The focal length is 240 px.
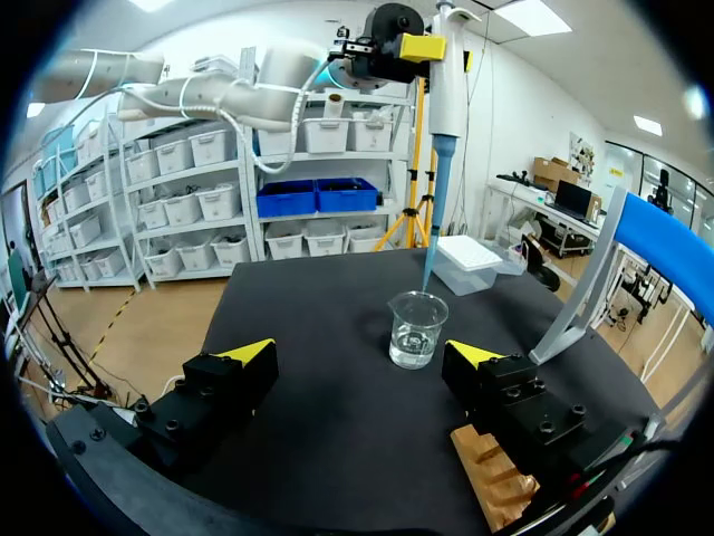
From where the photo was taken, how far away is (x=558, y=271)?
1.615 metres

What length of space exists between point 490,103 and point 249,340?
2974mm

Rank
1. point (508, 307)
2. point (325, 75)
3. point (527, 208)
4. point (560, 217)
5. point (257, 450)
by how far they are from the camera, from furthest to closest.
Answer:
point (527, 208) > point (560, 217) > point (508, 307) > point (325, 75) > point (257, 450)

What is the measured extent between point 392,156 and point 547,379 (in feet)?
5.293

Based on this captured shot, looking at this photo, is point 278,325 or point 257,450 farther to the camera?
point 278,325

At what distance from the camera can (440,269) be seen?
46.0 cm

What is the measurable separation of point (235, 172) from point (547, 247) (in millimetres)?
3743

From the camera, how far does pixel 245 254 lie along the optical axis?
1.710 metres

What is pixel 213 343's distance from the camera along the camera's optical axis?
11.33 inches

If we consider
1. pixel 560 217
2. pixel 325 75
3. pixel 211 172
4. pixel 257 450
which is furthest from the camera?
pixel 211 172

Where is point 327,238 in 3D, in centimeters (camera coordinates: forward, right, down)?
(175.7, -25.7, -16.8)

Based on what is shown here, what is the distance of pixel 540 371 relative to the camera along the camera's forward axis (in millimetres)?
238

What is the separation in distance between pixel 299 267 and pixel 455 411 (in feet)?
1.335

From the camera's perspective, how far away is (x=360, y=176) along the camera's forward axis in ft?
6.868

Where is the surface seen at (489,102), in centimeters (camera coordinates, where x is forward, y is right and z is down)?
(191.7, 143.6, -178.3)

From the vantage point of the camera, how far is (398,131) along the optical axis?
5.890 feet

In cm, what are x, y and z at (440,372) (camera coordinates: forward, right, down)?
(26.6, 10.1, 14.3)

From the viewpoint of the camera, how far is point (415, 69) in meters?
0.195

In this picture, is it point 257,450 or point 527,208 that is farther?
point 527,208

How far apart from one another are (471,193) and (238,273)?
259.6 cm

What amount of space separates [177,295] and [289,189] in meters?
1.339

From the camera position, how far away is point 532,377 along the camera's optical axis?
2.45 inches

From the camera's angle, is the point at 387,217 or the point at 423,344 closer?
the point at 423,344
